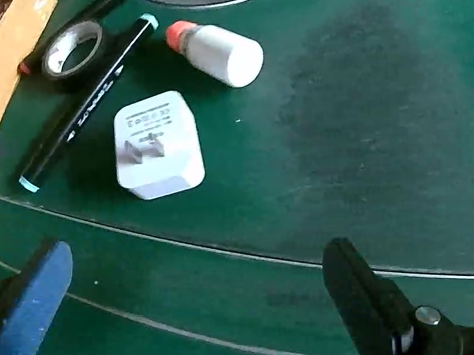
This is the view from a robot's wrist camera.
Q: With left and right reversed by mistake, which of the tape roll or the white plug adapter would be picked as 'the one on the left'?
A: the white plug adapter
Q: By the rule that equal-sized things look smaller with distance, which of two equal-sized objects at these positions would seem smallest, the white plug adapter or the tape roll?
A: the tape roll
Q: If this photo were rotated 90 degrees counterclockwise, would the orange cap at <176, 33> be above or below the tape roll?
A: above
Q: If the true camera distance of the tape roll were mistakenly recorded as the distance of the white plug adapter, would the recorded value for the white plug adapter be too low or too high?
A: too high
Q: To blur out the white plug adapter for privacy, which half of the image should I blur, left or right?
A: left
